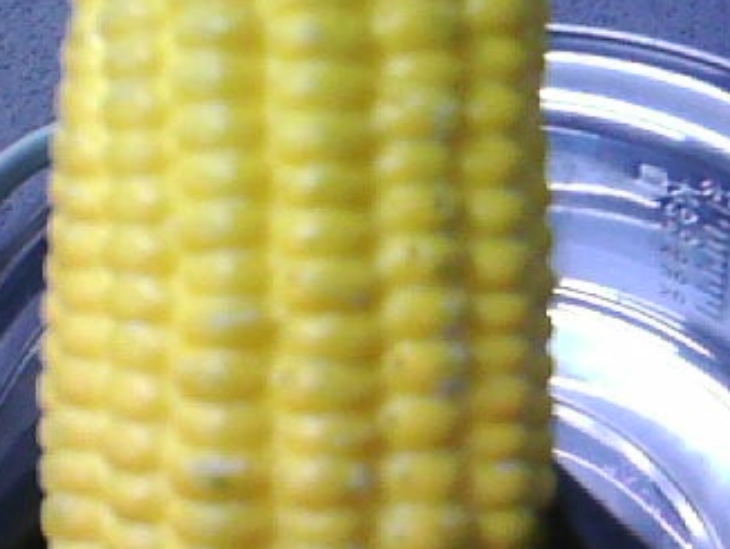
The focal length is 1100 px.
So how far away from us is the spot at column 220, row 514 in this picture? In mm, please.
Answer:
81 millimeters.
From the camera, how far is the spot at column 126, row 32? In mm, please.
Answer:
84 millimeters.
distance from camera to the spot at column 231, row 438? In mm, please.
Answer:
81 millimeters.
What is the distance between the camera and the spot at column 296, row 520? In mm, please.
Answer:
81 millimeters.
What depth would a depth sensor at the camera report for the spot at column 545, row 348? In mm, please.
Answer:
93 millimeters.
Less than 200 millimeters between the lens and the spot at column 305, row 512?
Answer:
Yes.
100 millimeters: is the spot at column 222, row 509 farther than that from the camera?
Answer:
No.
